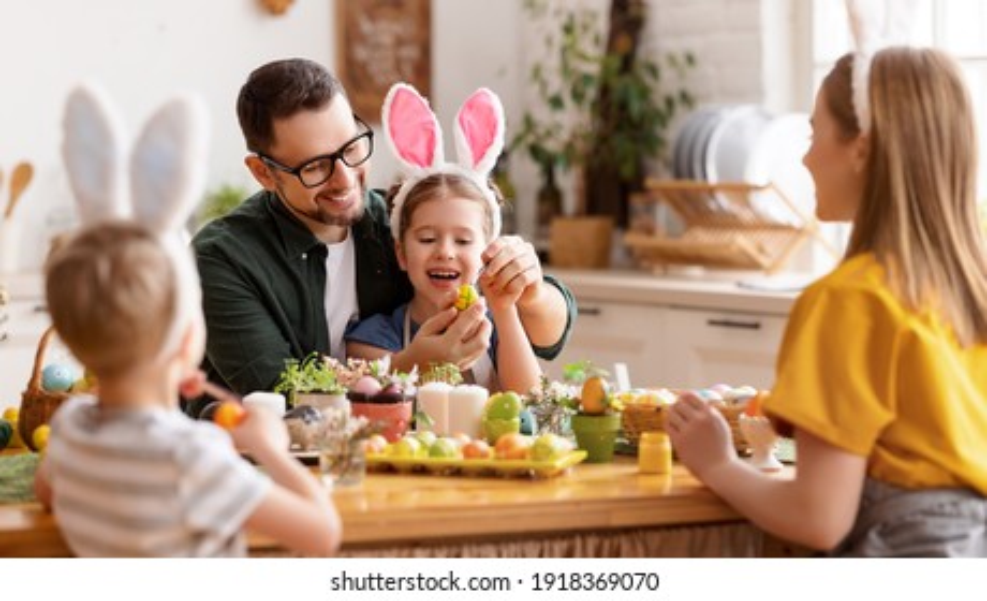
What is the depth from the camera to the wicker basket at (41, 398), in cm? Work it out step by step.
Edge pixels: (54, 331), (20, 439)
Actual size across the line of sight ~ 19.0 cm
Size in pixels = sqrt((54 - 20)**2 + (439 - 331)**2) = 113 px
Focal length ~ 1690 px
Distance = focal length * actual size / size in pixels = 1690 * 19.0 / 113 = 284.2 cm
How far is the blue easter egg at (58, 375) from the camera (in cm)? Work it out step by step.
Edge pixels: (41, 377), (75, 377)
Actual size across the line of sight ~ 5.9 cm
Size in pixels = 75 - 41 = 34 px
Distance = focal length * actual size / size in pixels = 1690 * 5.9 / 34 = 293.3 cm
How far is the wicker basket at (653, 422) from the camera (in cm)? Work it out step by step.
Edge pixels: (619, 431), (741, 431)
Actual size across the line of sight ~ 19.3 cm
Size in pixels = 741 - 619 = 122 px
Distance = focal length * actual size / size in pixels = 1690 * 19.3 / 122 = 267.4 cm
